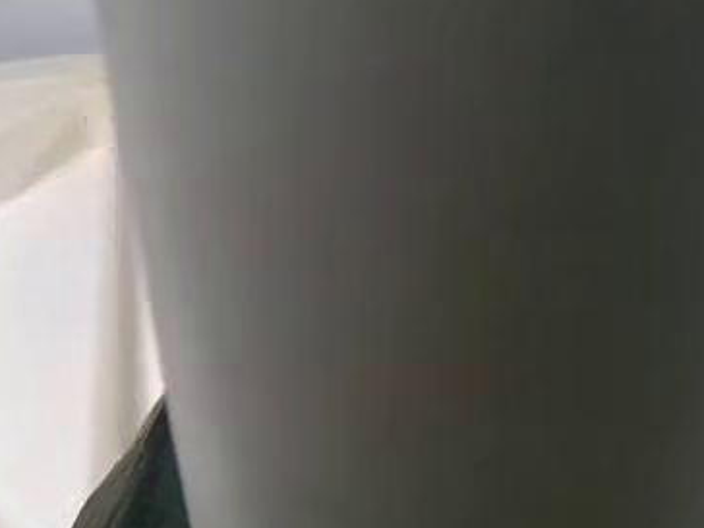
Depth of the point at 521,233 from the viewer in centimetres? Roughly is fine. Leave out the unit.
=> 4
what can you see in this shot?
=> a big blurry dark grey surface up close, a pale whitish area on the left, and a dark pointed thing at the lower left.
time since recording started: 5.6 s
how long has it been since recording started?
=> it's been 5.6 seconds since recording started.
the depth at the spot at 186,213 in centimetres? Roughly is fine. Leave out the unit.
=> 5
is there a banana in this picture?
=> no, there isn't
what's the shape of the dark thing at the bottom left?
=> roughly triangular
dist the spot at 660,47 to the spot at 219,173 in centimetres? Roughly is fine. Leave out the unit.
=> 3
